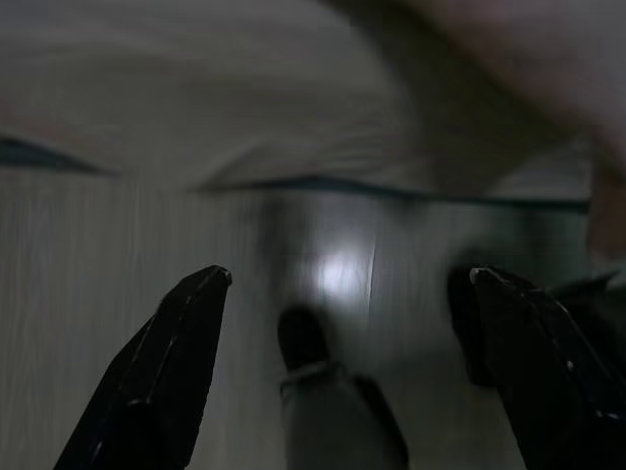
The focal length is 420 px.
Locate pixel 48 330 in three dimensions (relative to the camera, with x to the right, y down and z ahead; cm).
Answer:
(-40.9, 14.8, 64.4)

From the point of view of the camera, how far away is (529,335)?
81 millimetres

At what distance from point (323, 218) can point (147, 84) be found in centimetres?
40.7

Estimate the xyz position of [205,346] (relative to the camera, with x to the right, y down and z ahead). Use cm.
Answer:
(-2.3, 2.4, 9.1)

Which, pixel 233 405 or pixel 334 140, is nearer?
pixel 334 140

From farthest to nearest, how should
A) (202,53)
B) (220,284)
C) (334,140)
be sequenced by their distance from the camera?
(334,140) > (202,53) > (220,284)

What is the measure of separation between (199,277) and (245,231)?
0.557m

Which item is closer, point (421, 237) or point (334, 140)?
point (334, 140)

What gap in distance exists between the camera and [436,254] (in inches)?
25.48

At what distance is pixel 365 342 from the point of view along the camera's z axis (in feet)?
2.109

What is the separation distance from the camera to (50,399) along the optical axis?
637 millimetres

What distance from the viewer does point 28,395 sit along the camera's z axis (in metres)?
0.638

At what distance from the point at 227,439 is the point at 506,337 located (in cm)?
64.8

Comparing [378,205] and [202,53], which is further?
[378,205]

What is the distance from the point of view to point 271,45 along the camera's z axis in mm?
233

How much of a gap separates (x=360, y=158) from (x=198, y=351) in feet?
0.916

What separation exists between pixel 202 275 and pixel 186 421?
0.033m

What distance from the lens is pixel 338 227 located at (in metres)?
0.652

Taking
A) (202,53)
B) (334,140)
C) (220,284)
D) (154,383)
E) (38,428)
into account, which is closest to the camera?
(154,383)

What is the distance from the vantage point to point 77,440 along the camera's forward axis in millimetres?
61

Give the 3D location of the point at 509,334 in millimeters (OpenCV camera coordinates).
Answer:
(43, 22, 90)

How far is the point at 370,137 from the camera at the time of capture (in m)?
0.307

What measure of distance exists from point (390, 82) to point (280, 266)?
438mm
